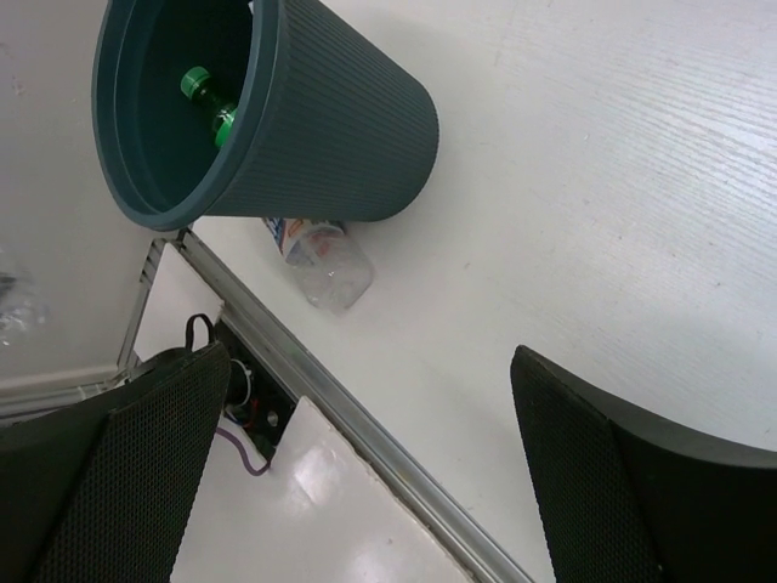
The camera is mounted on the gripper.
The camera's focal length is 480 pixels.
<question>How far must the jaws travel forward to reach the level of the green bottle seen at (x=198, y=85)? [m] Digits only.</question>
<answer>0.332</answer>
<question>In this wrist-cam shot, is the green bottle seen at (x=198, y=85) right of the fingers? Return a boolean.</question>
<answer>False</answer>
